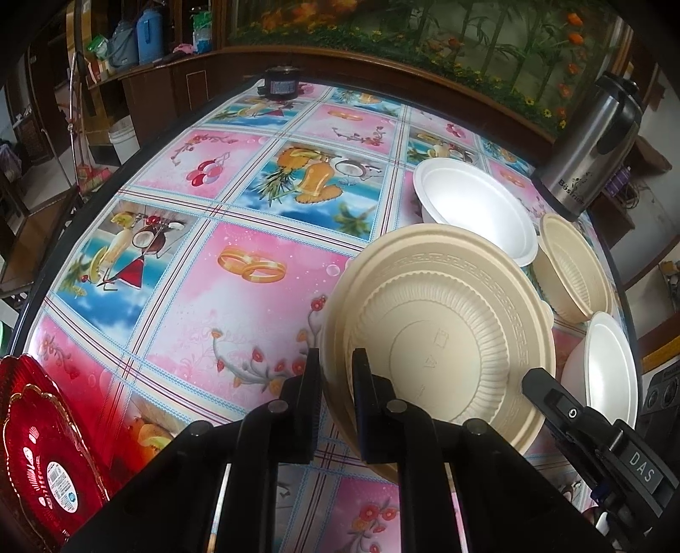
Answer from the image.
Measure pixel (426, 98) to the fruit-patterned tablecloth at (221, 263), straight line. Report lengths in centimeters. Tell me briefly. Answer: roughly 112.0 centimeters
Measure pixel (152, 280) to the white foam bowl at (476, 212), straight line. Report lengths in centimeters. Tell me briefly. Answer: roughly 30.2 centimeters
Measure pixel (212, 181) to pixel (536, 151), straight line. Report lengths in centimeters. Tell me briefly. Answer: roughly 135.8 centimeters
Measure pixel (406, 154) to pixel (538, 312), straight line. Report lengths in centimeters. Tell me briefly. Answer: roughly 25.4 centimeters
